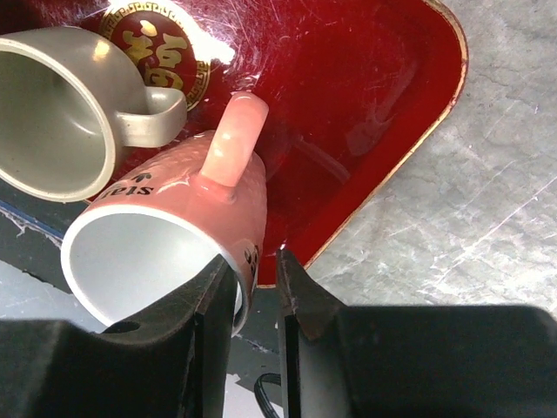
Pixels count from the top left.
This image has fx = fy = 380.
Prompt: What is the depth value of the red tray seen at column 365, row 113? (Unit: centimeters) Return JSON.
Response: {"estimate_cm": 17.6}

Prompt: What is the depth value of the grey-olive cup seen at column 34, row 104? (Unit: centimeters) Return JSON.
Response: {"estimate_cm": 17.1}

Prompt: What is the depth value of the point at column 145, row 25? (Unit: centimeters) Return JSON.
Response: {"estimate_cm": 16.7}

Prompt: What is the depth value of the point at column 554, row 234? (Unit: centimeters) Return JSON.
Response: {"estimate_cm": 20.0}

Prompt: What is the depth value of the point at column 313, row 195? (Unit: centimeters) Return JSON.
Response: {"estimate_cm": 20.5}

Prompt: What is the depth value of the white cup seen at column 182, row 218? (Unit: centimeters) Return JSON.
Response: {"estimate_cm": 11.3}

